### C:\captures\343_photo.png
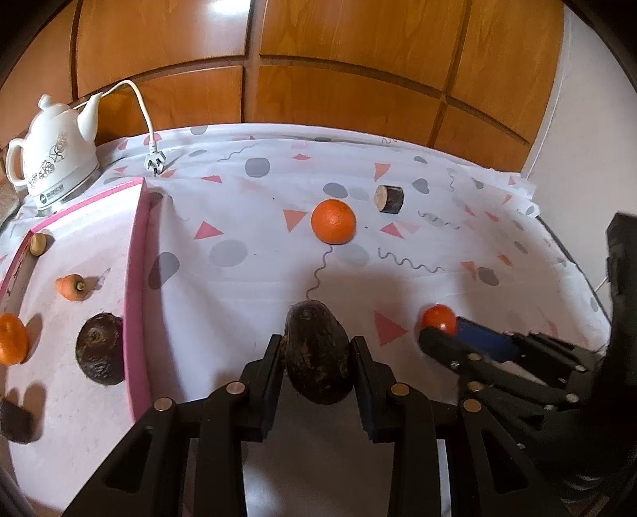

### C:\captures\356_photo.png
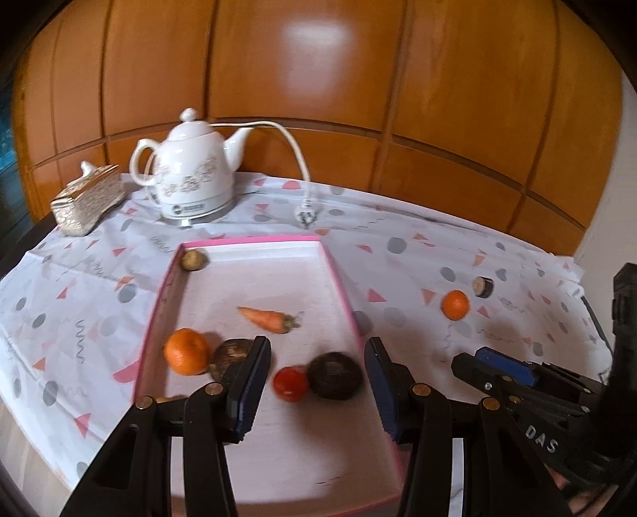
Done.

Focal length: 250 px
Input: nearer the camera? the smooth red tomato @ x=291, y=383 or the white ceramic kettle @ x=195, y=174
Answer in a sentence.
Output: Between the smooth red tomato @ x=291, y=383 and the white ceramic kettle @ x=195, y=174, the one closer to the camera is the smooth red tomato.
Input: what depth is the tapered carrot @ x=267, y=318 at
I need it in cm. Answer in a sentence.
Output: The estimated depth of the tapered carrot @ x=267, y=318 from the camera is 22.6cm.
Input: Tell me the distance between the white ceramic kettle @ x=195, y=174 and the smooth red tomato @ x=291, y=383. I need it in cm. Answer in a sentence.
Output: The estimated distance from the smooth red tomato @ x=291, y=383 to the white ceramic kettle @ x=195, y=174 is 33.4cm.
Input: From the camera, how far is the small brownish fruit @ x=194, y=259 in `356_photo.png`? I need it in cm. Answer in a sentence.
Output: Measured from the camera, the small brownish fruit @ x=194, y=259 in `356_photo.png` is 27.4cm away.
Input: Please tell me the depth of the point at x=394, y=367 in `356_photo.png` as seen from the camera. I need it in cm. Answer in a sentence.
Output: Relative to the camera, the point at x=394, y=367 in `356_photo.png` sits at a depth of 9.3cm.
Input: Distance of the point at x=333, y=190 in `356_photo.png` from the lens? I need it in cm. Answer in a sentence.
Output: The z-distance from the camera to the point at x=333, y=190 in `356_photo.png` is 46.0cm.
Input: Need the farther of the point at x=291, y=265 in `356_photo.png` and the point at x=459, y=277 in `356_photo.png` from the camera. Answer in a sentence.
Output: Looking at the point at x=291, y=265 in `356_photo.png` and the point at x=459, y=277 in `356_photo.png`, the one further back is the point at x=459, y=277 in `356_photo.png`.
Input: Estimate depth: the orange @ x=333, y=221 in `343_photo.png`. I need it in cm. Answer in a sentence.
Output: Along the camera's viewing axis, the orange @ x=333, y=221 in `343_photo.png` is 19.7cm out.
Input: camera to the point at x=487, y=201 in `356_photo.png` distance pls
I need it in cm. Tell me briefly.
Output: The point at x=487, y=201 in `356_photo.png` is at a depth of 45.8cm.
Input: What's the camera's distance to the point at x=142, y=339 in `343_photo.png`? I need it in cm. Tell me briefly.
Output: The camera depth at the point at x=142, y=339 in `343_photo.png` is 11.3cm.
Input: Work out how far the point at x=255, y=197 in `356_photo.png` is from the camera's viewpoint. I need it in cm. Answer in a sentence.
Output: The distance between the lens and the point at x=255, y=197 in `356_photo.png` is 46.2cm.
